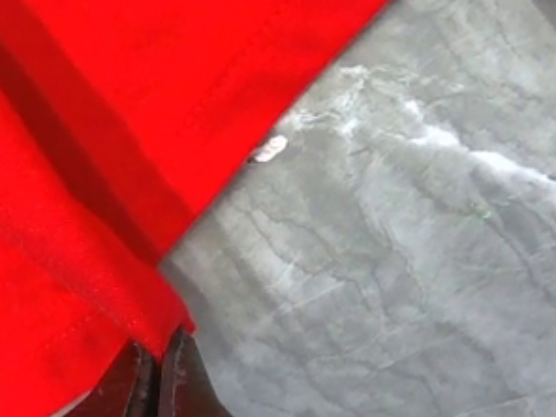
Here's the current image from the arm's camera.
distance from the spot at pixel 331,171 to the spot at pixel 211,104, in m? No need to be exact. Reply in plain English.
The spot at pixel 211,104 lies at a distance from the spot at pixel 331,171 of about 0.03 meters.
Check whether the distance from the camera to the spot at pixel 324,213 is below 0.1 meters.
no
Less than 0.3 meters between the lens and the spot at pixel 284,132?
yes
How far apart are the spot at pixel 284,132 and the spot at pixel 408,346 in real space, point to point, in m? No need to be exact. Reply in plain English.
As the crow flies, the spot at pixel 284,132 to the spot at pixel 408,346 is 0.05 meters.
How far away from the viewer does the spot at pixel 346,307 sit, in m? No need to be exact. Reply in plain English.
The scene depth at the spot at pixel 346,307 is 0.16 meters.
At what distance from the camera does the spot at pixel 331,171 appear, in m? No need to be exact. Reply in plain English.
Measured from the camera, the spot at pixel 331,171 is 0.15 meters away.
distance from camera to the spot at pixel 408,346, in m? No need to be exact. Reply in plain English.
In this image, the depth of the spot at pixel 408,346 is roughly 0.16 meters.
